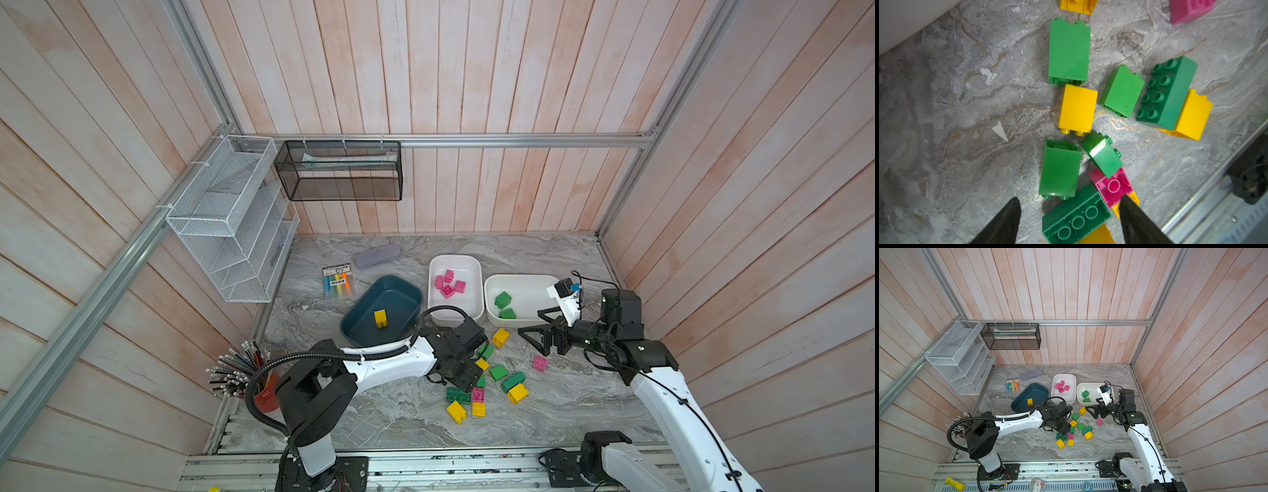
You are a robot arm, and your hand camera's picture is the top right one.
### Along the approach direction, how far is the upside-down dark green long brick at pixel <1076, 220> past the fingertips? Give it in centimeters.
2.1 centimeters

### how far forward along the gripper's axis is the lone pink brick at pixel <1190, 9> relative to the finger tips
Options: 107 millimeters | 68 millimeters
107 millimeters

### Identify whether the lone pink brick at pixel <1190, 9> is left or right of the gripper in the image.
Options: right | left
right

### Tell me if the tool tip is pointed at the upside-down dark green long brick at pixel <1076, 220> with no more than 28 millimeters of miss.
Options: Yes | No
No

